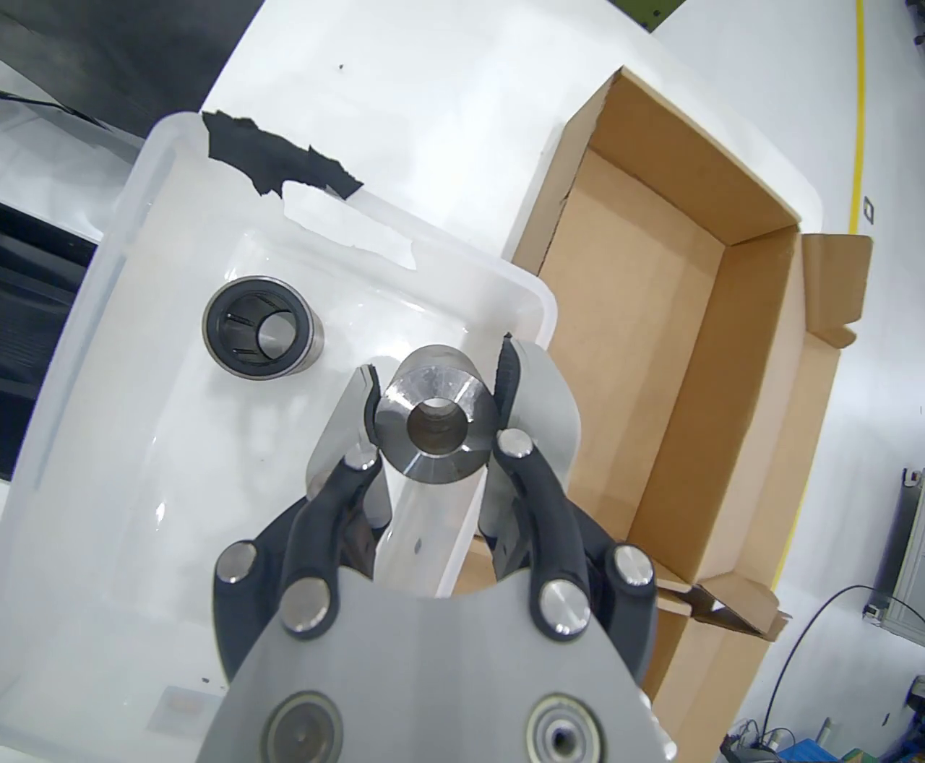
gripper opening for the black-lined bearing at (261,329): 5 cm
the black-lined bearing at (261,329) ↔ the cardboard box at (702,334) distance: 38 cm
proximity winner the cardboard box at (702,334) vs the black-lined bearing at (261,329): the black-lined bearing
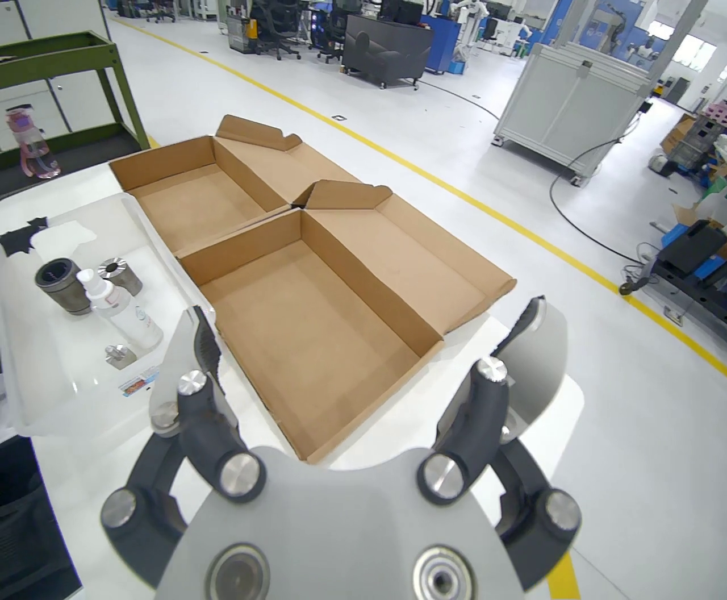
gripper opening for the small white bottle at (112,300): 4 cm
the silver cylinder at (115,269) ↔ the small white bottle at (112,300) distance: 14 cm
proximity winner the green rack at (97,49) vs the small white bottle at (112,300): the small white bottle
